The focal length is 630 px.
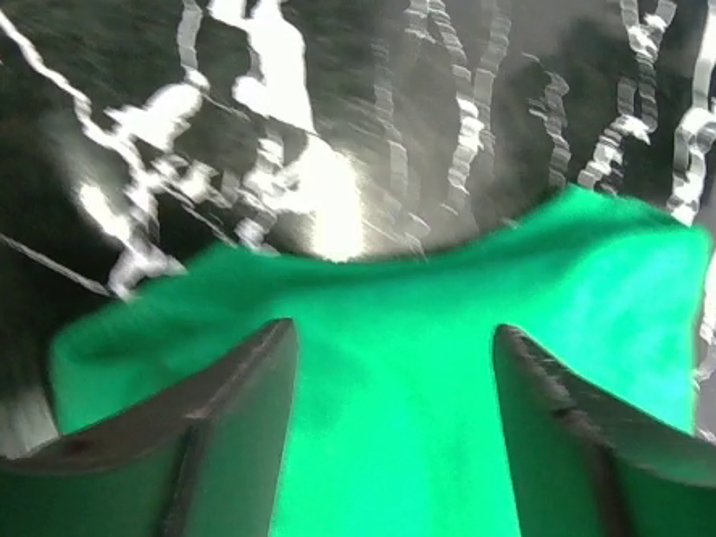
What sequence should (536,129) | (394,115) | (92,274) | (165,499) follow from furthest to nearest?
1. (536,129)
2. (394,115)
3. (92,274)
4. (165,499)

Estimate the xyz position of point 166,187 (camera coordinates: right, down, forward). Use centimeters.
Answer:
(-4.3, -1.8, 14.6)

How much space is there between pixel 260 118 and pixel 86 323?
0.061 meters

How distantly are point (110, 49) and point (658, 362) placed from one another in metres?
0.208

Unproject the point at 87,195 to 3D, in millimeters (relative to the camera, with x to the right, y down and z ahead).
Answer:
(-57, -16, 137)

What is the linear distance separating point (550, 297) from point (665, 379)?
76 mm

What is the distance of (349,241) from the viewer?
0.576ft

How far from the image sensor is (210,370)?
0.111 meters

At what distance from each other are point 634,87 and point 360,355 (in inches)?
5.83

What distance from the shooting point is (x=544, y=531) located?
10.0 cm

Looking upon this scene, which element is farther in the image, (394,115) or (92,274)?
(394,115)

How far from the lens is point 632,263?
215mm

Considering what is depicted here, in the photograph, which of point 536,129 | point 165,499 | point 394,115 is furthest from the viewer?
point 536,129

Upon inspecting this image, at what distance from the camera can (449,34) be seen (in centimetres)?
17.6

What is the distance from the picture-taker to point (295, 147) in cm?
16.0

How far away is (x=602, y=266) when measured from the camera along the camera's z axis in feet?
0.682

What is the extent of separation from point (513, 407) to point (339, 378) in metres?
0.051

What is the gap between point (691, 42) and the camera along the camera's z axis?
237mm

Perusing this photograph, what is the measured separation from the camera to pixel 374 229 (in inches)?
7.05

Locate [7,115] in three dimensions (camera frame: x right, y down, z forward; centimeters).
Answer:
(-6.8, -3.0, 12.6)

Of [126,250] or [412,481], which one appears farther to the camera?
[412,481]

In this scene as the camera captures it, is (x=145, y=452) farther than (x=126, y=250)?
No
